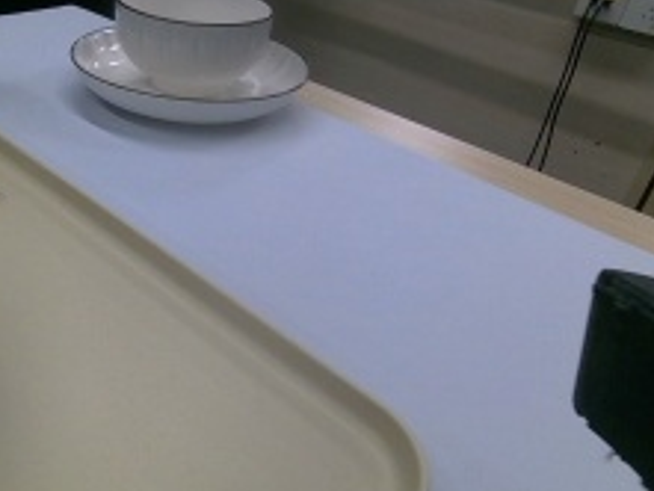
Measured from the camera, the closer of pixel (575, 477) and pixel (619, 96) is pixel (575, 477).
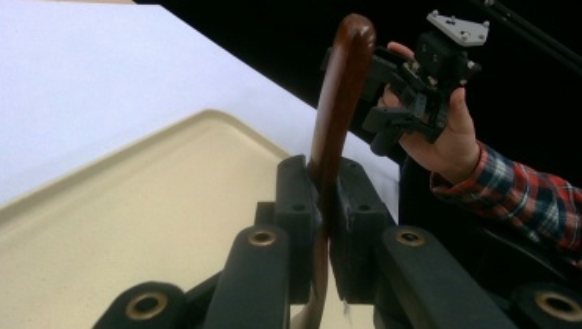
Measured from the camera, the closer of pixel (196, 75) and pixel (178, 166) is pixel (178, 166).
